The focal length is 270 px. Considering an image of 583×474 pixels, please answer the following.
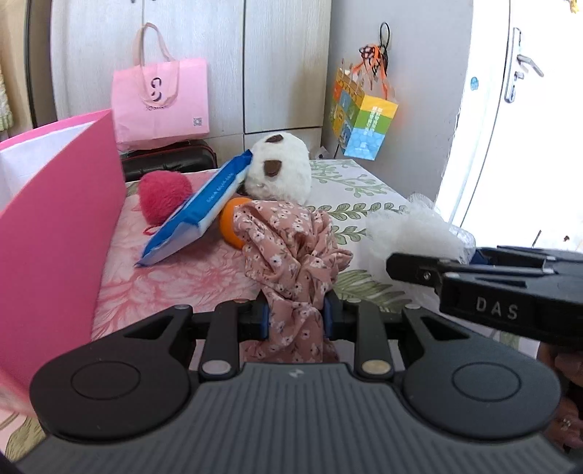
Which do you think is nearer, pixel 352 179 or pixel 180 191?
pixel 180 191

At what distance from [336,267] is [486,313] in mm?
80

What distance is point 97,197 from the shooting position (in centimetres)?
19.4

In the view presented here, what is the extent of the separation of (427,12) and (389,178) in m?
0.50

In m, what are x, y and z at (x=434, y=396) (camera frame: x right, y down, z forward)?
(0.032, 0.039, 0.047)

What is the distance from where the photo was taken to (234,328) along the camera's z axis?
83 millimetres

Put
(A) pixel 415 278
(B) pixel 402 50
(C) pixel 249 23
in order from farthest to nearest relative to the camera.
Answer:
(C) pixel 249 23 → (B) pixel 402 50 → (A) pixel 415 278

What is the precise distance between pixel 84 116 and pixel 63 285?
0.720 ft

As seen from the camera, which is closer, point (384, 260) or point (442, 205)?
point (384, 260)

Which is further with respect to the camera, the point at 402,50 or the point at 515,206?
the point at 515,206

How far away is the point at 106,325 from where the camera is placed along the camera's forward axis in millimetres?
149

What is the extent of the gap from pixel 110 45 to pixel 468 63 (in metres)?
1.01

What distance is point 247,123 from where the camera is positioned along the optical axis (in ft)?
3.15

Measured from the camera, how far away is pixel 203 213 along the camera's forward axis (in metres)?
0.18

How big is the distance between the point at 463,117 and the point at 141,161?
86.1 cm

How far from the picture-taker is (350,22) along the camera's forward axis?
77.7cm

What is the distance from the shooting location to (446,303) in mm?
106

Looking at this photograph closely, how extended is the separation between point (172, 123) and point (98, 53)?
0.40 metres

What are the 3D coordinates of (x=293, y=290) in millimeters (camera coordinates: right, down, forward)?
(0, 31, 128)

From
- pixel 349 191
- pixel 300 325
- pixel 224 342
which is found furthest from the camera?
pixel 349 191

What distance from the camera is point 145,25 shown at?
0.59 meters

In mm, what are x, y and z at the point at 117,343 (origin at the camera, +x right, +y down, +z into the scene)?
(-52, 35, 62)

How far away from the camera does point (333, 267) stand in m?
0.14
